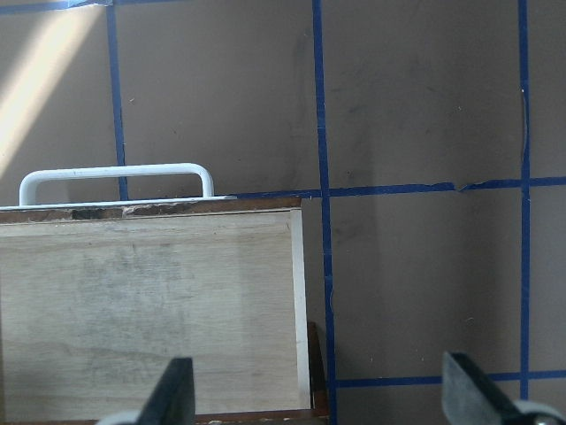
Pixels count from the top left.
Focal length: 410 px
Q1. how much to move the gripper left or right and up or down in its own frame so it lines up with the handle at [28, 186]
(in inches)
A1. 9.2 in left, then 2.4 in up

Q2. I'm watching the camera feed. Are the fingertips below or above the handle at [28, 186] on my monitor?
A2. below

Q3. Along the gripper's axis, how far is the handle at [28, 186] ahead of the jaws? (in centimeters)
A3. 19.5 cm

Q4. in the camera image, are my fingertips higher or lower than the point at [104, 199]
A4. lower

